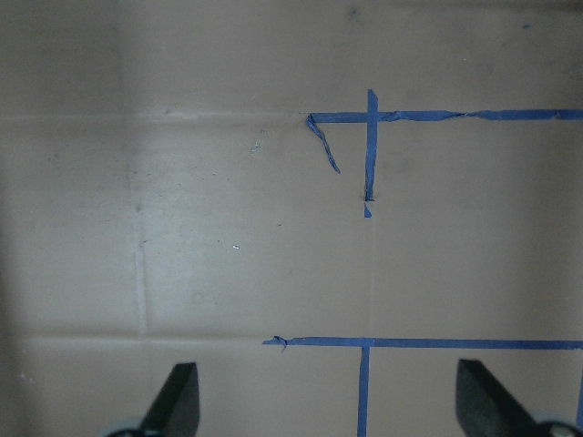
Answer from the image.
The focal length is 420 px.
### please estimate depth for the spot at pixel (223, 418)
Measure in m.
0.493 m

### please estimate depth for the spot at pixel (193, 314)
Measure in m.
0.472 m

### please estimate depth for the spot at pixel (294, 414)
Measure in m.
0.487 m

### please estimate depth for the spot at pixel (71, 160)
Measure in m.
0.447 m

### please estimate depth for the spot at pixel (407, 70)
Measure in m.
0.414 m

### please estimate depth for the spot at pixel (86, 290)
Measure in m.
0.473 m

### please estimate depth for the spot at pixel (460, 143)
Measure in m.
0.423 m

